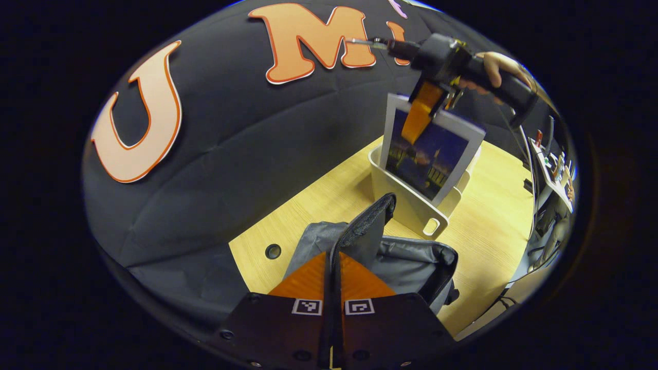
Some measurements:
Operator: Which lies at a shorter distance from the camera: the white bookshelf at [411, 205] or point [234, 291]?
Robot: The white bookshelf at [411, 205]
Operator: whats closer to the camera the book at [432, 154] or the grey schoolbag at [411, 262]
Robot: The book
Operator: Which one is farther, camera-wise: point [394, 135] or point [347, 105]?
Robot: Point [347, 105]
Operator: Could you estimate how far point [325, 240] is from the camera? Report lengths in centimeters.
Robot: 40.1 centimetres
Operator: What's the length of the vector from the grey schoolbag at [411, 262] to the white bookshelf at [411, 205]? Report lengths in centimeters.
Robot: 15.4 centimetres
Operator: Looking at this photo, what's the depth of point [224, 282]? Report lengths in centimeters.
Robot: 42.5 centimetres
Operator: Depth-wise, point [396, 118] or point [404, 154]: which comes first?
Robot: Point [396, 118]
